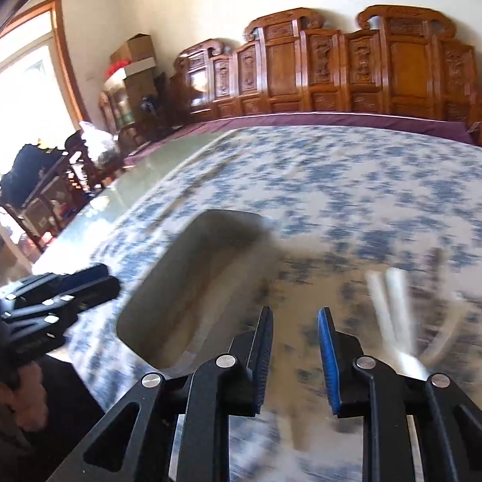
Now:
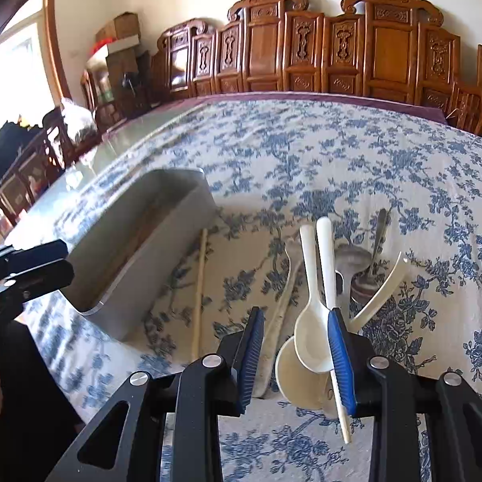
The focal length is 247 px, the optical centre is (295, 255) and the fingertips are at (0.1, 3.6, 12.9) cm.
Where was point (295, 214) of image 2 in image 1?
[357, 257]
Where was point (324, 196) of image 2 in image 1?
[382, 237]
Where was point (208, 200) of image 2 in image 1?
[275, 245]
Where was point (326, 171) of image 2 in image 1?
[377, 208]
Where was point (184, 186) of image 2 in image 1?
[247, 229]
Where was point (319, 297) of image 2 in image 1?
[395, 342]
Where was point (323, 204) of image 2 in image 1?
[382, 246]
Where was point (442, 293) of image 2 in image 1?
out of view
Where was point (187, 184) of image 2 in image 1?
[251, 228]
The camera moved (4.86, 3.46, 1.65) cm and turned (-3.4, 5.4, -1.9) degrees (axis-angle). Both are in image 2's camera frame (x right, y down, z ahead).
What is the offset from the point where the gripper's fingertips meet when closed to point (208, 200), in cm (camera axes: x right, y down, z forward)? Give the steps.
Match in image 1: (275, 245)
Lens distortion: too large to triangulate
Estimated depth ~ 26.9 cm
Right of the camera ~ -10.1 cm
Down from the camera ~ -6.3 cm
Offset = (right, down, depth) - fingertips = (-10.1, -6.3, 26.9) - (0.1, 3.6, 12.9) = (-10.2, -9.9, 14.0) cm
Between the fingers? no
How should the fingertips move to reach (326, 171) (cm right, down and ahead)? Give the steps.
Match in image 1: (377, 208)
Lens distortion: too large to triangulate
Estimated depth ~ 34.3 cm
Right of the camera ~ 4.5 cm
Down from the camera ~ -12.2 cm
Offset = (right, down, depth) - fingertips = (4.5, -12.2, 34.3) - (0.1, 3.6, 12.9) = (4.4, -15.8, 21.4) cm
Between the fingers? no
